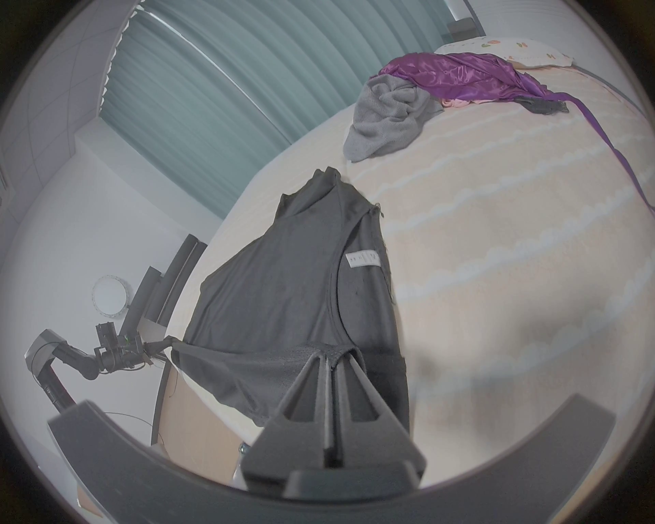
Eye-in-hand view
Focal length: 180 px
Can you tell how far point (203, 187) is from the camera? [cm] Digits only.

194.4

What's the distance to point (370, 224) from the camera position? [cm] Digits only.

20.7

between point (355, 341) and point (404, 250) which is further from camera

point (404, 250)

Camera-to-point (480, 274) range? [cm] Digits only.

11.3

